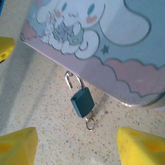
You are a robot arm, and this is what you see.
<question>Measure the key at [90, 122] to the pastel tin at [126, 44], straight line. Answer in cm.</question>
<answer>distance from the key at [90, 122] to the pastel tin at [126, 44] is roughly 11.4 cm</answer>
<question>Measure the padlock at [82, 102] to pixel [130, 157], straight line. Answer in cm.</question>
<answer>distance from the padlock at [82, 102] to pixel [130, 157] is roughly 7.5 cm</answer>
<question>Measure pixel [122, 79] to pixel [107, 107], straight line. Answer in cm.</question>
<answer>distance from pixel [122, 79] to pixel [107, 107] is roughly 8.9 cm</answer>
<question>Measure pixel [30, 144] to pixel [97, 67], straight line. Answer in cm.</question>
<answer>distance from pixel [30, 144] to pixel [97, 67] is roughly 6.2 cm</answer>
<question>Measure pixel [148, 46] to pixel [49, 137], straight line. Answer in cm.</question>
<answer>distance from pixel [148, 46] to pixel [49, 137] is roughly 18.7 cm</answer>
